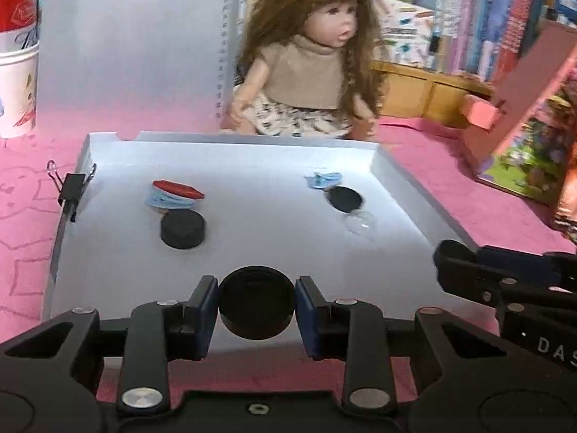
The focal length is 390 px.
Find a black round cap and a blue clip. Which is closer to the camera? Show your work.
Black round cap: at (256, 302), depth ≈ 15.3 cm
Blue clip: at (323, 179), depth ≈ 36.2 cm
Compare the depths: 15.3 < 36.2
Answer: black round cap
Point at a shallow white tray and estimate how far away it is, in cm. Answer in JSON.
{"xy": [63, 228], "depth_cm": 22.6}
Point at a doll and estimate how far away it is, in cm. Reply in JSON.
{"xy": [313, 73], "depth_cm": 43.5}
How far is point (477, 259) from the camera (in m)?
0.191
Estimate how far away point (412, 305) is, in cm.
25.9
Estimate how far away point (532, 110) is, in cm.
39.2
